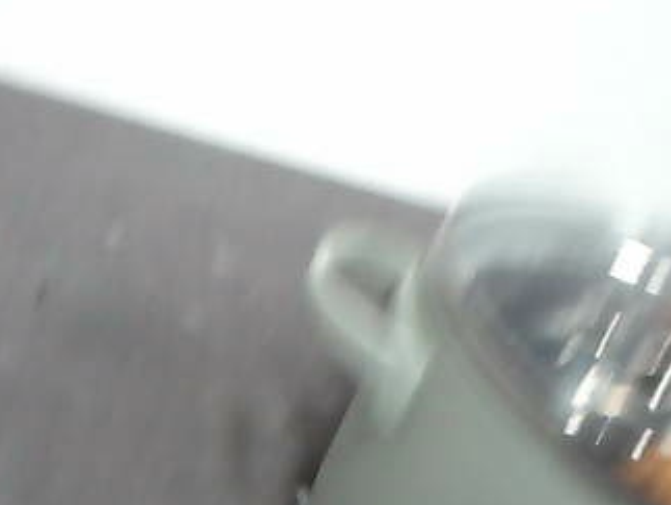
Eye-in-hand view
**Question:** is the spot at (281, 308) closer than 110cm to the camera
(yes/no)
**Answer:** Yes.

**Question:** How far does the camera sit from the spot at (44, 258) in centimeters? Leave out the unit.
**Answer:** 49.7

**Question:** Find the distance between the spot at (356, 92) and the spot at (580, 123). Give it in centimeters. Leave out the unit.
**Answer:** 18.6

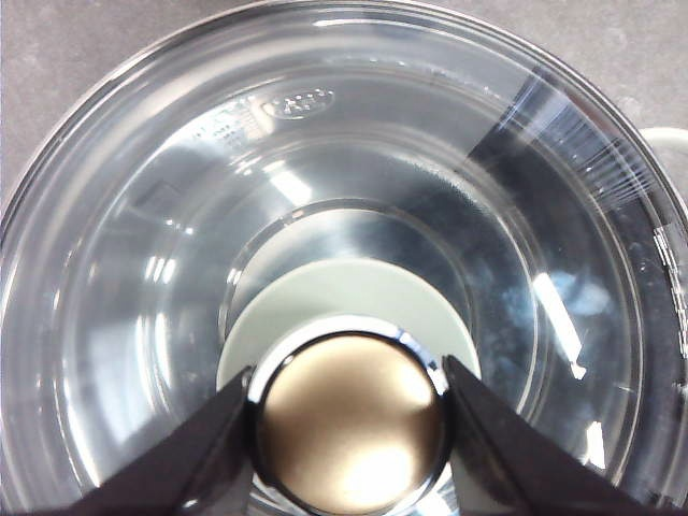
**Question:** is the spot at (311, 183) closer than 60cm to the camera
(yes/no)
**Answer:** Yes.

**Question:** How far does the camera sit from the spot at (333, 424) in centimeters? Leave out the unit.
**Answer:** 10.2

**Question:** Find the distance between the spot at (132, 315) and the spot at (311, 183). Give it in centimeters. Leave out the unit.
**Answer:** 10.4

